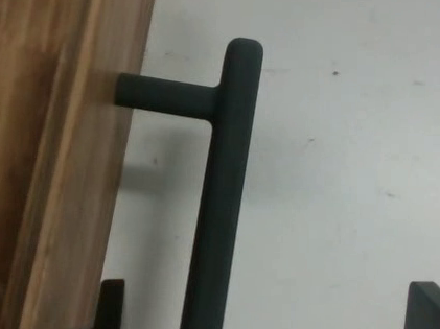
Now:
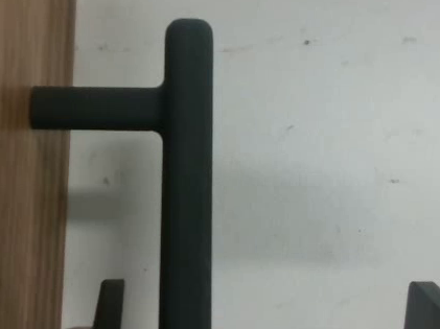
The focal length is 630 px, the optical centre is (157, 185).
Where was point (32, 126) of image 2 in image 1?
[115, 103]
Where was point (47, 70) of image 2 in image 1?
[130, 63]
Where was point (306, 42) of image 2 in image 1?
[335, 73]
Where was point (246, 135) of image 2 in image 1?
[275, 141]
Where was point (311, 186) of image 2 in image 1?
[323, 190]
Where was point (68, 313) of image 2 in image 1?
[110, 262]
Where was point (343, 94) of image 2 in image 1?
[360, 119]
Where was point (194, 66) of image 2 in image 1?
[247, 74]
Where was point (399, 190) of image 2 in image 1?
[395, 204]
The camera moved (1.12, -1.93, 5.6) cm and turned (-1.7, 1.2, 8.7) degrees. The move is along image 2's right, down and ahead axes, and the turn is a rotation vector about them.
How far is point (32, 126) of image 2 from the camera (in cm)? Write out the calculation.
Same point in image 1: (115, 103)
Lens distortion: small
With the camera's turn undone = (115, 103) rotated by (1.7, -1.2, -8.7) degrees = (88, 92)
Parallax in x = 88 − 32 = 56 px
Pixels from centre = 88 − 157 = -69 px
Depth = (focal length × move right − pixels from centre × move ahead) ÷ parallax = (630 × 1.12 − (-69) × 5.6) ÷ 56 = (705.6 − (-386.4)) ÷ 56 = 1092 ÷ 56 = 19.5 cm
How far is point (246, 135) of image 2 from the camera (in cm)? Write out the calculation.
Same point in image 1: (275, 141)
Lens distortion: small
With the camera's turn undone = (275, 141) rotated by (1.7, -1.2, -8.7) degrees = (252, 106)
Parallax in y = 106 − 135 = -29 px
Pixels from centre = 106 − 185 = -79 px
Depth = (focal length × move down − pixels from centre × move ahead) ÷ parallax = (630 × (-1.93) − (-79) × 5.6) ÷ (-29) = (-1215.9 − (-442.4)) ÷ (-29) = -773.5 ÷ (-29) = 26.7 cm
